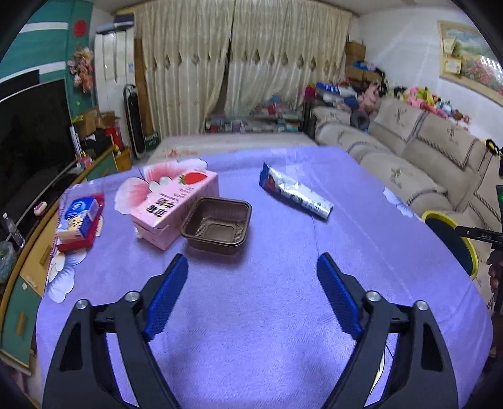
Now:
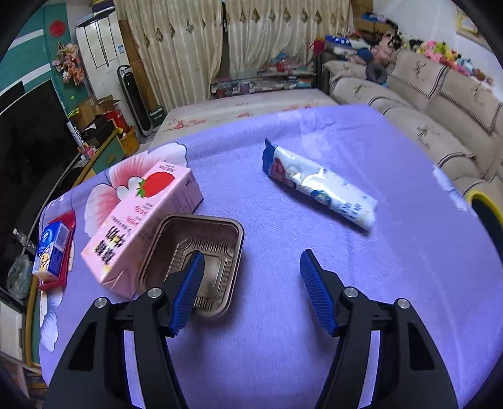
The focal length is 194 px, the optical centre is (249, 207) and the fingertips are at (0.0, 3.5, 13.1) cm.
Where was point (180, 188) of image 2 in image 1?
[210, 183]
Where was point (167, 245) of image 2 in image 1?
[197, 216]
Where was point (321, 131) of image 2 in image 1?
[300, 163]
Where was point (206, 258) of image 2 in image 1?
[222, 227]
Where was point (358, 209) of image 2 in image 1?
[319, 205]
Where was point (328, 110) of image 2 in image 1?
[307, 149]
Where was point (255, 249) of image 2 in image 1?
[254, 225]
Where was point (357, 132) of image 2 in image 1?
[327, 165]
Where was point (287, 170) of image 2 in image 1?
[276, 181]
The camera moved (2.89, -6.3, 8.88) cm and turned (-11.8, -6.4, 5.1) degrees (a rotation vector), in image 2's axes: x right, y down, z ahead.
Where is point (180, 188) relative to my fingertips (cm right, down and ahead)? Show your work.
In image 1: (210, 183)
Lens distortion: small
Corrected for the turn = (210, 183) rotated by (11.8, 6.4, -5.1) degrees = (227, 144)
Disparity in x = 227 - 180 = 47 px
Pixels from centre = 227 - 249 = -22 px
Depth = (focal length × move right - pixels from centre × move ahead) / disparity = (194 × 2.89 - (-22) × 8.88) / 47 = (560.66 - (-195.36)) / 47 = 756.02 / 47 = 16.1 cm
Right of the camera ≈ -6.0 cm
Down from the camera ≈ -1.7 cm
From the fingertips = (right, down, depth) - fingertips = (-6.0, -1.7, 16.1) - (0.0, 3.5, 13.1) = (-6.0, -5.2, 3.0) cm
Between the fingers? no
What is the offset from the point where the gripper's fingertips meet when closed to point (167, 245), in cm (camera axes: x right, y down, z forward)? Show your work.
In image 1: (197, 216)
Lens distortion: small
Corrected for the turn = (197, 216) rotated by (11.8, 6.4, -5.1) degrees = (219, 180)
Disparity in y = 180 - 245 = -65 px
Pixels from centre = 180 - 207 = -27 px
Depth = (focal length × move down - pixels from centre × move ahead) / disparity = (194 × (-6.3) - (-27) × 8.88) / (-65) = (-1222.2 - (-239.76)) / (-65) = -982.44 / (-65) = 15.1 cm
Right of the camera ≈ -7.0 cm
Down from the camera ≈ 3.2 cm
From the fingertips = (right, down, depth) - fingertips = (-7.0, 3.2, 15.1) - (0.0, 3.5, 13.1) = (-7.0, -0.3, 2.0) cm
Between the fingers? no
